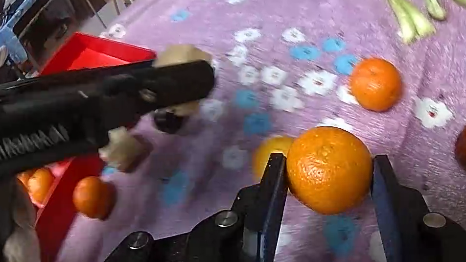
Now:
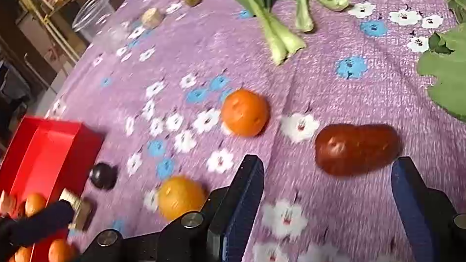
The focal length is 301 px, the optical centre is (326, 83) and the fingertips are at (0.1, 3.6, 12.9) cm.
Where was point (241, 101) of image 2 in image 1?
[381, 70]
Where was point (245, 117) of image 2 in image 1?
[383, 89]
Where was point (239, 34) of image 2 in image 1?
[357, 1]
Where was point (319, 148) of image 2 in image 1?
out of view
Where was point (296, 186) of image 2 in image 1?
[424, 175]
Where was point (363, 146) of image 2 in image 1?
out of view
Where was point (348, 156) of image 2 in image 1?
out of view
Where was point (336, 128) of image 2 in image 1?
out of view
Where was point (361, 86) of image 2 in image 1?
out of view
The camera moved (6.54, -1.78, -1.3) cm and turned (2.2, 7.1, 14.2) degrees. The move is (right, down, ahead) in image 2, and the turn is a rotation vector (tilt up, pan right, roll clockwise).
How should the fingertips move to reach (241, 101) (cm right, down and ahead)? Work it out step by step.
Match in image 1: (381, 70)
Lens distortion: small
Corrected for the turn = (381, 70) rotated by (-2.2, -7.1, -14.2) degrees = (340, 73)
Disparity in x = 340 - 241 = 99 px
Pixels from centre = 340 - 326 = 14 px
Depth = (focal length * move right - pixels from centre * move ahead) / disparity = (301 * 6.54 - 14 * (-1.3)) / 99 = (1968.54 - (-18.2)) / 99 = 1986.74 / 99 = 20.1 cm
Right of the camera = (x - centre x) * depth / focal length = (241 - 326) * 20.1 / 301 = -5.7 cm
Down from the camera = (y - centre y) * depth / focal length = (101 - 83) * 20.1 / 301 = 1.2 cm
From the fingertips = (right, down, depth) - fingertips = (-5.7, 1.2, 20.1) - (0.1, 3.6, 12.9) = (-5.8, -2.4, 7.2) cm
Is that point where the fingertips would close? no
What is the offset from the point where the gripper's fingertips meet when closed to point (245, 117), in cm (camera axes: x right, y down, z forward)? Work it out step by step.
Match in image 1: (383, 89)
Lens distortion: small
Corrected for the turn = (383, 89) rotated by (-2.2, -7.1, -14.2) degrees = (347, 91)
Disparity in x = 347 - 245 = 102 px
Pixels from centre = 347 - 326 = 21 px
Depth = (focal length * move right - pixels from centre * move ahead) / disparity = (301 * 6.54 - 21 * (-1.3)) / 102 = (1968.54 - (-27.3)) / 102 = 1995.84 / 102 = 19.6 cm
Right of the camera ≈ -5.4 cm
Down from the camera ≈ 2.3 cm
From the fingertips = (right, down, depth) - fingertips = (-5.4, 2.3, 19.6) - (0.1, 3.6, 12.9) = (-5.5, -1.3, 6.7) cm
Is that point where the fingertips would close? no
